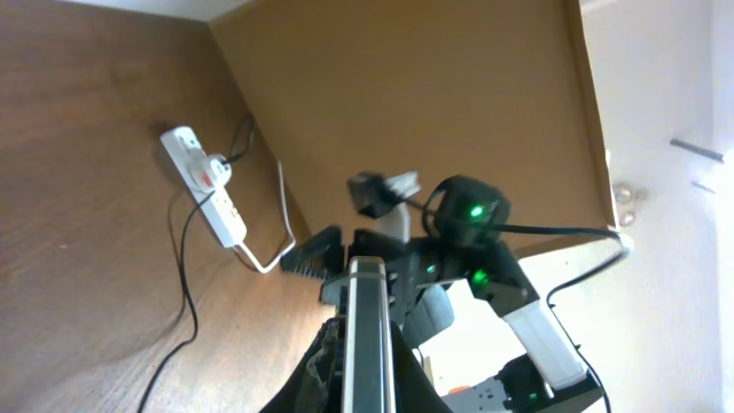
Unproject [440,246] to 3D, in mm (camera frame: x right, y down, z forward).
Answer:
(80, 42, 409)

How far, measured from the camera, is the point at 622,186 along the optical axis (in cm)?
270.3

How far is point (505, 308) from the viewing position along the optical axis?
1.398ft

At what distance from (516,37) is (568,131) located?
0.863 feet

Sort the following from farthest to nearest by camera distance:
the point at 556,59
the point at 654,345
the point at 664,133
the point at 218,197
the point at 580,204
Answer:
the point at 654,345 > the point at 664,133 > the point at 580,204 > the point at 556,59 > the point at 218,197

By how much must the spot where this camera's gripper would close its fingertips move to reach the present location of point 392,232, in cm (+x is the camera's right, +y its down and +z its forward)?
(2.6, -0.8, 28.5)

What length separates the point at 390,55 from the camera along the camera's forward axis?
88.1cm

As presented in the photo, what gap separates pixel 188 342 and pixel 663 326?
3.861 metres

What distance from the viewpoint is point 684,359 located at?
319.5 centimetres

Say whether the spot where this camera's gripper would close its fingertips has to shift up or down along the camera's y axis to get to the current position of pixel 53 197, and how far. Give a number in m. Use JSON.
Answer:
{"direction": "up", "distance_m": 0.043}

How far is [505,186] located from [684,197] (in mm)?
2582

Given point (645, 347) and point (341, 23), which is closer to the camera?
point (341, 23)

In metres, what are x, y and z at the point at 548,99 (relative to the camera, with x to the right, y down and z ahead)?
(0.436, -0.260, 0.892)

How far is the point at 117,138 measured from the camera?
47.7 centimetres

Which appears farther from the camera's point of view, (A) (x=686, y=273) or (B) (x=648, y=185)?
(A) (x=686, y=273)

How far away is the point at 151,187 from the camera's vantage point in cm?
50.6

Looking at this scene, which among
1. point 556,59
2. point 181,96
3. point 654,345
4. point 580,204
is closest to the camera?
point 181,96

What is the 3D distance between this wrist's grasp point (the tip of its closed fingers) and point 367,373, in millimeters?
30

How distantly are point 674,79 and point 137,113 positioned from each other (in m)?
3.074

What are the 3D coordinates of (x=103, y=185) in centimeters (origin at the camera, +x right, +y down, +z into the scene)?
(-30.8, -2.6, 43.0)

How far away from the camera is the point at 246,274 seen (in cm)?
66.4

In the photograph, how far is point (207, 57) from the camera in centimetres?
81.1

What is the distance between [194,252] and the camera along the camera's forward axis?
547 mm

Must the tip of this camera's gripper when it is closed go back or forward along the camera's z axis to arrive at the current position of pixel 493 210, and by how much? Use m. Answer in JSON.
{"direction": "forward", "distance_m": 0.291}

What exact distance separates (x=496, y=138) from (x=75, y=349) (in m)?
0.894

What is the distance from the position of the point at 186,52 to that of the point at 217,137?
0.178 metres

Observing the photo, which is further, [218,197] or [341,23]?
[341,23]
